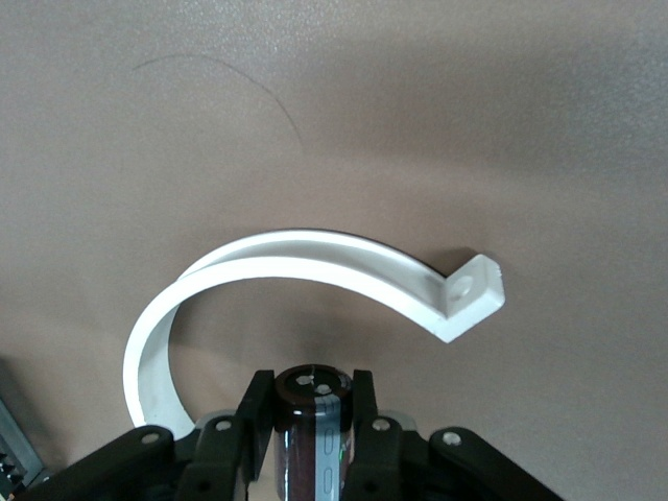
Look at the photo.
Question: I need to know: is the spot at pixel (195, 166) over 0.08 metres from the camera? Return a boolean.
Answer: true

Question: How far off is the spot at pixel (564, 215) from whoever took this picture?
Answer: 0.137 metres

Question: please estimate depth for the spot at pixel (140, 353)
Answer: 0.164 metres

